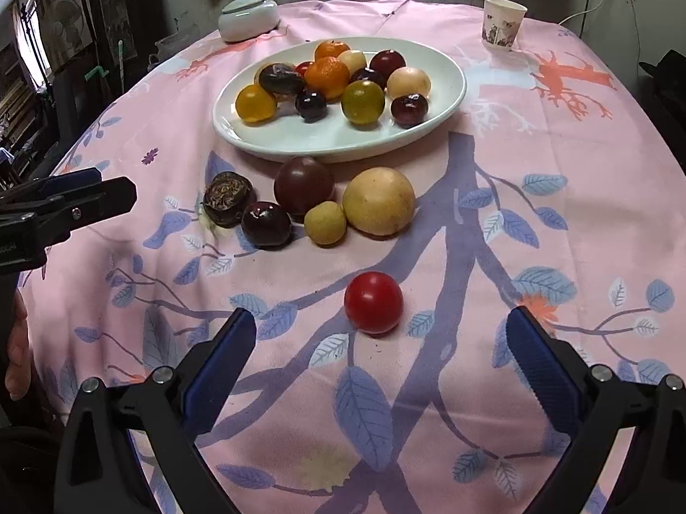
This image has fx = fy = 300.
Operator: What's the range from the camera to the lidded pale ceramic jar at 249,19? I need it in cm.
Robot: 46.1 centimeters
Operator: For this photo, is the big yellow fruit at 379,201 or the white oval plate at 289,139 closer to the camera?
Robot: the big yellow fruit
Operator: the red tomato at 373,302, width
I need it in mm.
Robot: 29 millimeters
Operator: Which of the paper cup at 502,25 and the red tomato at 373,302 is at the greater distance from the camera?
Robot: the paper cup
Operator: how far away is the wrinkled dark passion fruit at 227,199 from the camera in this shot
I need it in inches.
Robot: 7.6 inches
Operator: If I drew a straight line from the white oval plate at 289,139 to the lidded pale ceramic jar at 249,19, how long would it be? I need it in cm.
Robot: 43.9 centimeters
